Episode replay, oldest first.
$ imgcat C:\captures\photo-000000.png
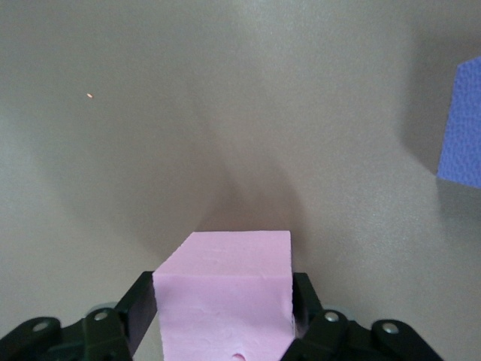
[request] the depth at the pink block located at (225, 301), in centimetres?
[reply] The camera is 12.3 cm from the pink block located at (225, 301).
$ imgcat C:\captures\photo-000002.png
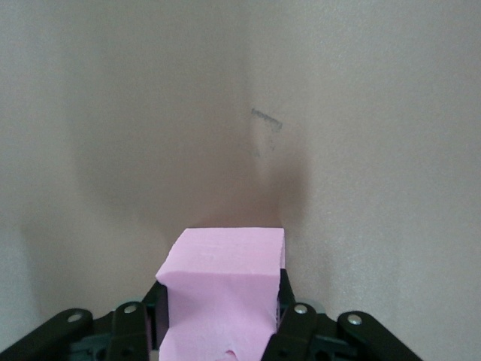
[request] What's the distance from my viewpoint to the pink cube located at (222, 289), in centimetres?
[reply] Around 12.4 cm.
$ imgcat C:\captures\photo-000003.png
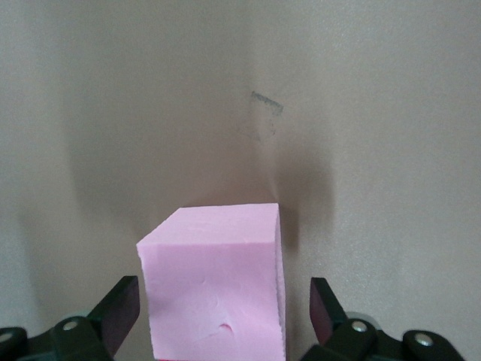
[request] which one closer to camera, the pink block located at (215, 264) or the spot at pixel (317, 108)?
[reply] The closer one is the pink block located at (215, 264).
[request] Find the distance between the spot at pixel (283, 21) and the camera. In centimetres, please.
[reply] Looks like 15.6 cm.
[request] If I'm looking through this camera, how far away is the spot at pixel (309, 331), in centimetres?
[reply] I'd say 18.8 cm.
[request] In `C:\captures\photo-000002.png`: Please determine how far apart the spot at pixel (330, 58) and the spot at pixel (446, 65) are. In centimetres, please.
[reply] Somewhere around 6.1 cm.
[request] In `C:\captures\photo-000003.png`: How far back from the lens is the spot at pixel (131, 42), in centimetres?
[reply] 16.8 cm or so.
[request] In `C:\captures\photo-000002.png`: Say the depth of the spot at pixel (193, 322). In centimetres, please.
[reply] Maybe 12.7 cm.
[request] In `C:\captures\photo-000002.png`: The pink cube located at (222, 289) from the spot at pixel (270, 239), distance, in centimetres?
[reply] The distance is about 4.5 cm.
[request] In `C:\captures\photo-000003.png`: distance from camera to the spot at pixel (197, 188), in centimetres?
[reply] The camera is 18.0 cm from the spot at pixel (197, 188).
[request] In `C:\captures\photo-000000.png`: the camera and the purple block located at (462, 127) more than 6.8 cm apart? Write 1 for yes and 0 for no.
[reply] 1
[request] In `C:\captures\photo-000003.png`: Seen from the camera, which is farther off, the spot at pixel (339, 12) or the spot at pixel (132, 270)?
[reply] The spot at pixel (132, 270) is more distant.
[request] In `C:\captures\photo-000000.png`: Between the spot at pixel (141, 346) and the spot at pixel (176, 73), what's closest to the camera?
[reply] the spot at pixel (176, 73)
